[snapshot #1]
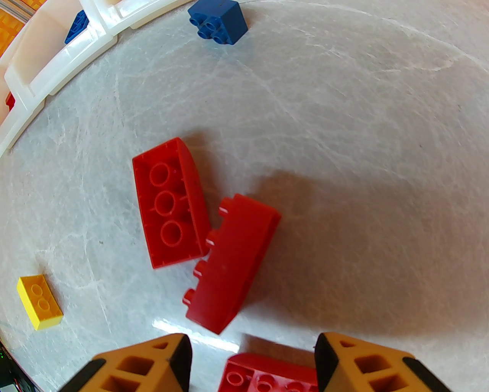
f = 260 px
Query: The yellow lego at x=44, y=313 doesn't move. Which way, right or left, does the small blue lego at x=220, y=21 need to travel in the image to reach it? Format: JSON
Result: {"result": "left"}
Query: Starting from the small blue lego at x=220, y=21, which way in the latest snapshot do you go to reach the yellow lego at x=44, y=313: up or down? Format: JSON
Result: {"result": "down"}
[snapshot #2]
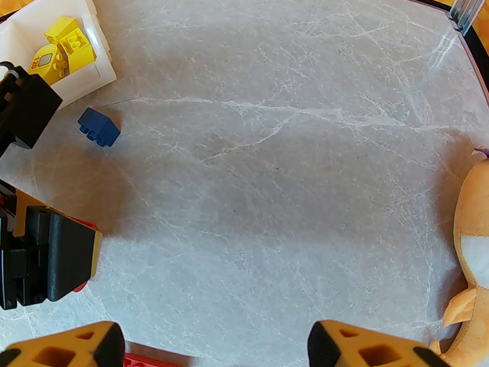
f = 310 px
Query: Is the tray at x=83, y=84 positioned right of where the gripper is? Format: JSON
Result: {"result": false}
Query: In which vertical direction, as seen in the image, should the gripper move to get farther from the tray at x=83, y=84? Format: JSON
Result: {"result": "down"}
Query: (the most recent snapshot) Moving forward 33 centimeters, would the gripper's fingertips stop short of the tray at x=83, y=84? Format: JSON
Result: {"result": false}
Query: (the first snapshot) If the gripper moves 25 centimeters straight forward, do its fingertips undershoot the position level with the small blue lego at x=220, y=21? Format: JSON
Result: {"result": false}
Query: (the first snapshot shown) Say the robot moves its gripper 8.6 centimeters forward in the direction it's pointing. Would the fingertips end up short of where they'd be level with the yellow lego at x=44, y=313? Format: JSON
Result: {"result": false}
